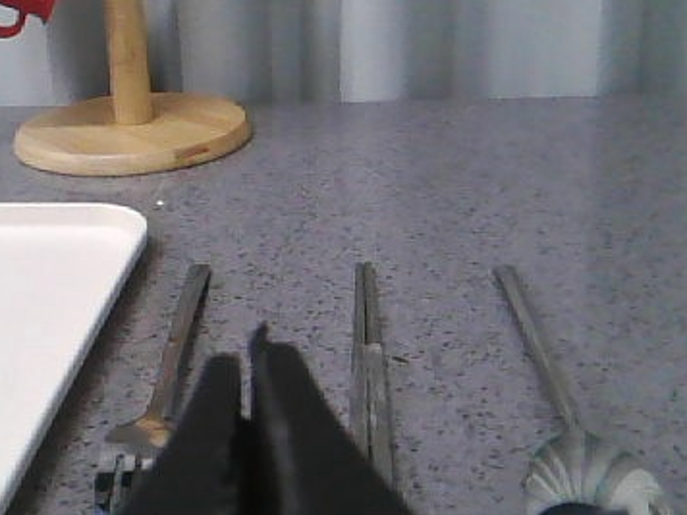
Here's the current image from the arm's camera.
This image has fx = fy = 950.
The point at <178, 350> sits 14 in from the camera.
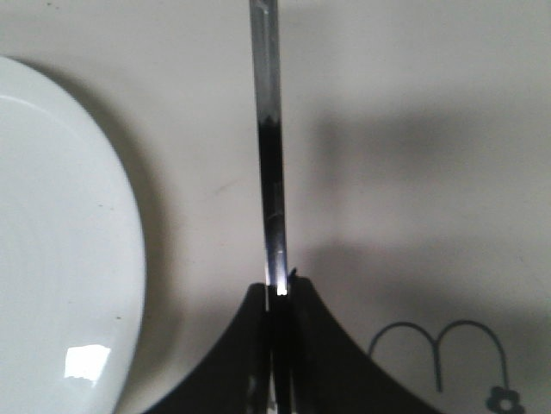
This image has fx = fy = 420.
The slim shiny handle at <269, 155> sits 4 in from the camera.
